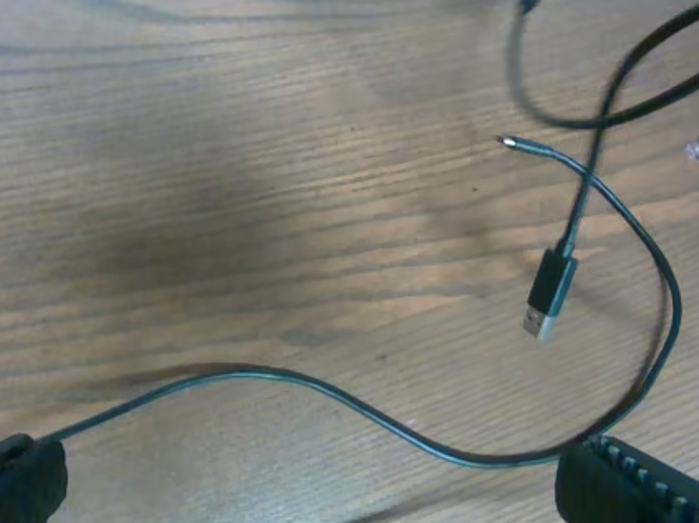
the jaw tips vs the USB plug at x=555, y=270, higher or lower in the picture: lower
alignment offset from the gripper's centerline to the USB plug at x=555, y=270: 14 cm to the right, then 6 cm down
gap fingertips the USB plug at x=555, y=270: 26 cm
